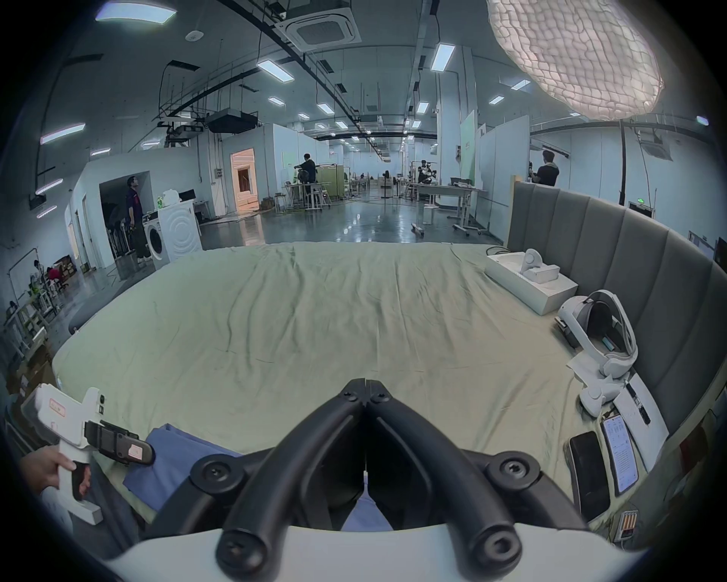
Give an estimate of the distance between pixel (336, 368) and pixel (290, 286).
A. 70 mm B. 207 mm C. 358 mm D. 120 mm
C. 358 mm

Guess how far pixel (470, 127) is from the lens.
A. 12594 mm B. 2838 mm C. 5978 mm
B. 2838 mm

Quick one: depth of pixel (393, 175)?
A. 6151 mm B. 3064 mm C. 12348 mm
A. 6151 mm

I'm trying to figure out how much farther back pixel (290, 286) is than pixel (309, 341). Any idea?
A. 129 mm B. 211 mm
B. 211 mm

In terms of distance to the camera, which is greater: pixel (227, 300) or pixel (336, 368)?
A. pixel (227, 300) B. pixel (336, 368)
A. pixel (227, 300)

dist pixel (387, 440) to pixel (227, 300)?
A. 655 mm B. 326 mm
A. 655 mm

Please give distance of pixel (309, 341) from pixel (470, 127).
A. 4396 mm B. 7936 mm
A. 4396 mm

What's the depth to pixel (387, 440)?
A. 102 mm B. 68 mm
B. 68 mm

